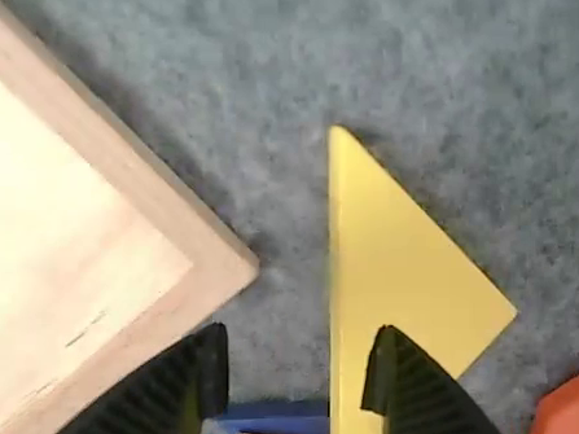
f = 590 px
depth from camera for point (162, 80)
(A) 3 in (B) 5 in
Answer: B
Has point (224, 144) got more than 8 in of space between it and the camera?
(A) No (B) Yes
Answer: A
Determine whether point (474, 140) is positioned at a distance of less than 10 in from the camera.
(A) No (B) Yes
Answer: B
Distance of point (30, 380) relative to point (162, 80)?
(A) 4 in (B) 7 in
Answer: A
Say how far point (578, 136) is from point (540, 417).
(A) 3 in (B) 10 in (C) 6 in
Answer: A
